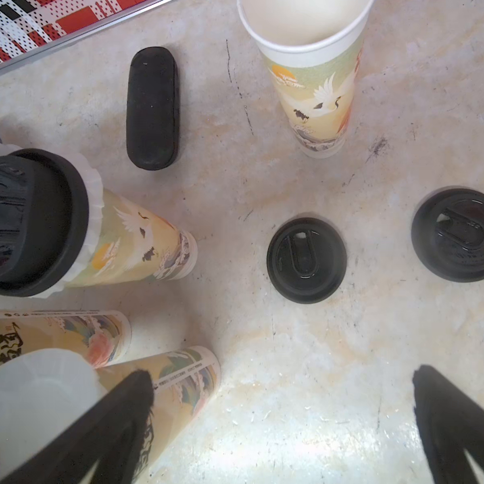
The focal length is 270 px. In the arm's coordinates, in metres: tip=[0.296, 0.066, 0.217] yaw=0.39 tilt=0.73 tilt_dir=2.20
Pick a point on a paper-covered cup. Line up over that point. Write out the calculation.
Paper-covered cup: at (27, 394)
Going straight down, the gripper lands at: (321, 337)
Error right in the picture ≈ -0.149 m
Error up in the picture ≈ -0.017 m
Picture right, in the arm's axes = (cos(yaw), sin(yaw)) = (cos(0.39), sin(0.39)) = (0.925, 0.380)
Picture up, in the arm's axes = (-sin(yaw), cos(yaw)) = (-0.380, 0.925)
Move = error right × picture right + error up × picture up = -0.149 × (0.925, 0.380) + (-0.017) × (-0.380, 0.925) = (-0.131, -0.072) m
Goal = tip + move = (0.296, 0.066) + (-0.131, -0.072) = (0.165, -0.006) m
Length of the move = √((-0.131)² + (-0.072)²) = 0.149 m
Lined up to begin with (within 0.02 m)? 0.149 ≥ 0.02, so no
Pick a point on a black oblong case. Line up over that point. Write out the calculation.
Black oblong case: at (153, 108)
Going straight down, the gripper lands at: (321, 337)
Error right in the picture ≈ -0.203 m
Error up in the picture ≈ 0.259 m
Picture right, in the arm's axes = (cos(yaw), sin(yaw)) = (cos(0.39), sin(0.39)) = (0.925, 0.380)
Picture up, in the arm's axes = (-sin(yaw), cos(yaw)) = (-0.380, 0.925)
Move = error right × picture right + error up × picture up = -0.203 × (0.925, 0.380) + 0.259 × (-0.380, 0.925) = (-0.286, 0.162) m
Goal = tip + move = (0.296, 0.066) + (-0.286, 0.162) = (0.010, 0.228) m
Length of the move = √((-0.286)² + 0.162²) = 0.329 m
Lined up to begin with (within 0.02 m)? 0.329 ≥ 0.02, so no
